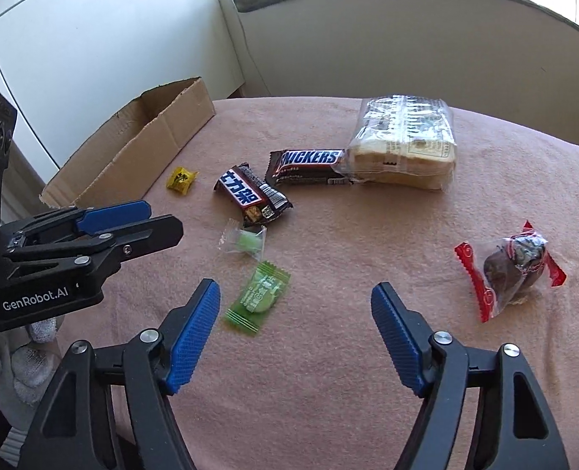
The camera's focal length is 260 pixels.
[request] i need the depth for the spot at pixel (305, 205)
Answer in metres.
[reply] 0.208 m
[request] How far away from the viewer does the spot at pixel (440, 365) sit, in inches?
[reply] 2.4 in
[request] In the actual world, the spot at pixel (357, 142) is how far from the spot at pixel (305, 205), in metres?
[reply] 0.065 m
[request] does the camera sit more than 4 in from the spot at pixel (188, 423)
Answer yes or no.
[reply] yes
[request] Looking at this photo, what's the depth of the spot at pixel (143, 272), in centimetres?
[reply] 19.9 cm
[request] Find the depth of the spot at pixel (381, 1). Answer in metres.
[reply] 0.399 m
